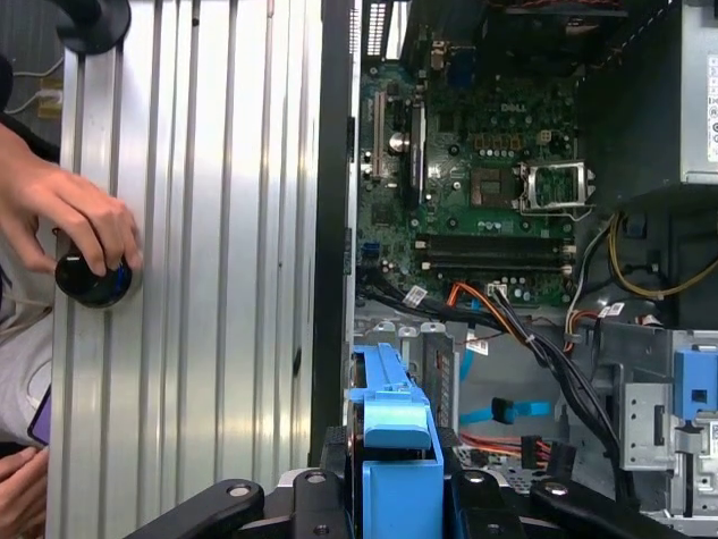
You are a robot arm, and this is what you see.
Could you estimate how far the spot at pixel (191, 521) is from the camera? 9 cm.
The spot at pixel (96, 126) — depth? 48 cm.
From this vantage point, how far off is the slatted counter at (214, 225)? 47 cm.
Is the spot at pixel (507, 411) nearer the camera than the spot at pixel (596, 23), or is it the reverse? The spot at pixel (507, 411).
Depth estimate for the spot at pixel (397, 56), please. 46 cm.
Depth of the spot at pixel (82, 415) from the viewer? 46 cm.
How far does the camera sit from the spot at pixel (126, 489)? 46 cm.
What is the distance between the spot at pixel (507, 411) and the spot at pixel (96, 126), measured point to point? 48 cm.
